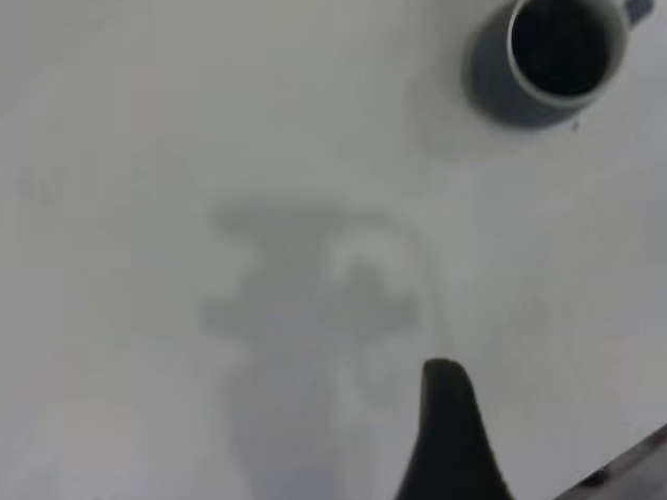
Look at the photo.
Query: Estimate, in the real 3D scene, the distance from the surface at (158, 314) to the surface at (500, 340). (in centimetres) No need to be exact.
Result: 28 centimeters
Query: Where along the depth axis is the surface at (14, 116), counting from the camera in centimetres? No need to be exact.
Result: 51 centimeters
Query: How far does the surface at (137, 230) lie from the point of view of this shot in centimetres? No need to be exact.
Result: 52 centimeters
Query: Is the surface at (482, 160) more distant from the camera than 22 centimeters? (yes/no)
Result: Yes
Query: depth from camera for the surface at (500, 340)
(in centimetres) No need to be exact.
Result: 53 centimeters
Query: Check whether the distance from the camera to the surface at (609, 57) is below 60 centimeters. (yes/no)
Result: Yes
